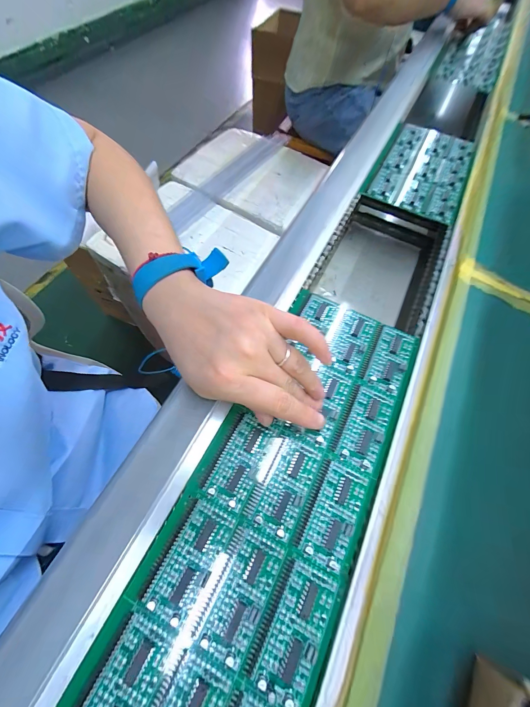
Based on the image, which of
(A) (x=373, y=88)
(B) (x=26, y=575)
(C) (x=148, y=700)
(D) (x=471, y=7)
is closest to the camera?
(C) (x=148, y=700)

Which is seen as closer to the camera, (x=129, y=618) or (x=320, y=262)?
(x=129, y=618)

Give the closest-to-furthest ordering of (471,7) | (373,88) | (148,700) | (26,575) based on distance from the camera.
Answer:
(148,700) → (26,575) → (471,7) → (373,88)

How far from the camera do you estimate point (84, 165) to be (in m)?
0.24

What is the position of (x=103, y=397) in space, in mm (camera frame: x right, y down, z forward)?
(-211, 57, 370)

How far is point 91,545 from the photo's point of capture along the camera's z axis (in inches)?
7.35

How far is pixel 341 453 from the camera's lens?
22.1 cm

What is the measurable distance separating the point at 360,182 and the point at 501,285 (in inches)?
8.53

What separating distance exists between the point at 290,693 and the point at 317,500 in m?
0.10

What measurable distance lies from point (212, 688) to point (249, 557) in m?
0.06

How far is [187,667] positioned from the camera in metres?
0.16

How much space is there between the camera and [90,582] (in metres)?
0.18

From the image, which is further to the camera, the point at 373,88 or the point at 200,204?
the point at 373,88

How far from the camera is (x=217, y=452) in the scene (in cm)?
21.7

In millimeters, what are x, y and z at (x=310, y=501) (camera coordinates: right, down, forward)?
(33, 107, 205)

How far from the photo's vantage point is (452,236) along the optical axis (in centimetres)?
33.9

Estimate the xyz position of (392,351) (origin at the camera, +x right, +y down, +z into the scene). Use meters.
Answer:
(0.119, -0.002, 0.264)

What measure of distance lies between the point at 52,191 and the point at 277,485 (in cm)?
28.4

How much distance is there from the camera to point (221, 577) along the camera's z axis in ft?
0.60

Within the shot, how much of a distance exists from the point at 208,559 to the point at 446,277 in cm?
34.4

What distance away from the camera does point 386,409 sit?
238 mm

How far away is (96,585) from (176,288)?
0.20 meters

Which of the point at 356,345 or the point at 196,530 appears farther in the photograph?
the point at 356,345
